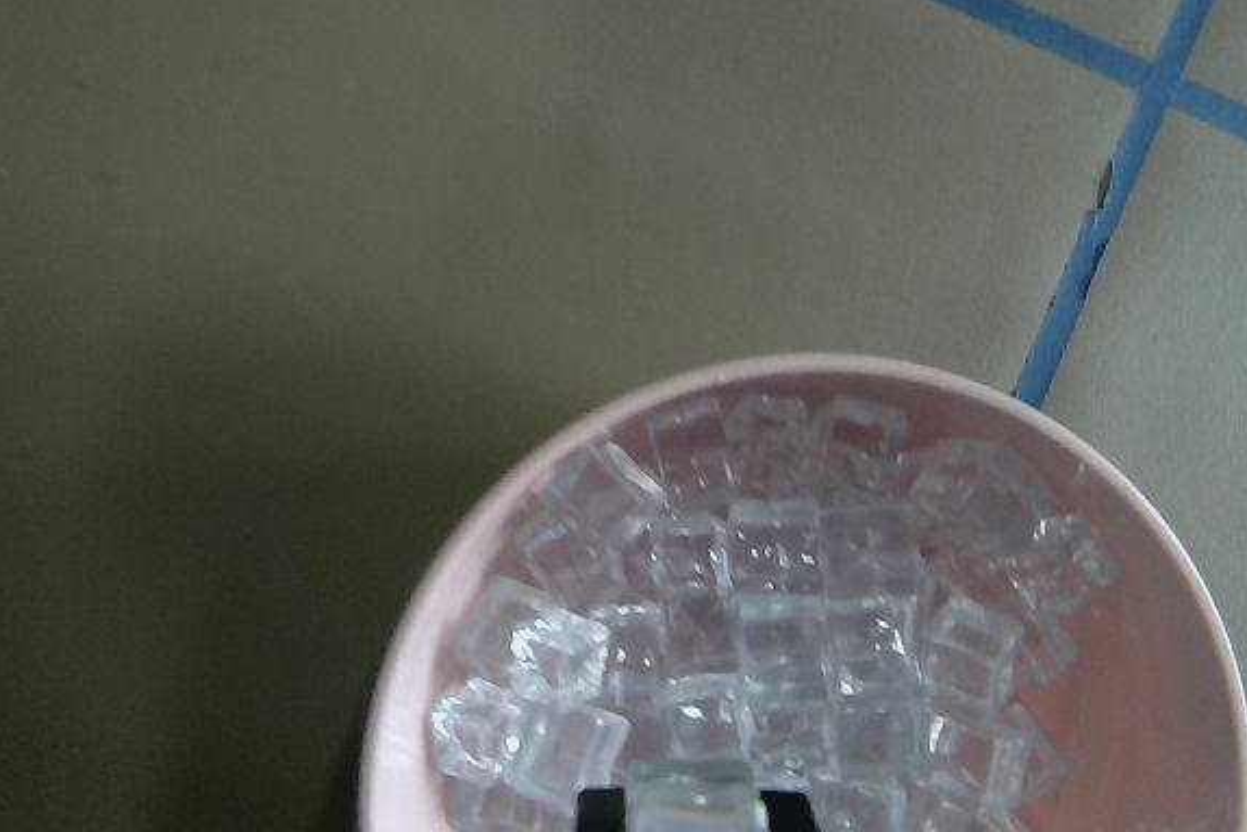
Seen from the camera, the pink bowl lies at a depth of 10.1 inches.
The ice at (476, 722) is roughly 0.9 inches across.
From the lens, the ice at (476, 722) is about 10.3 inches away.
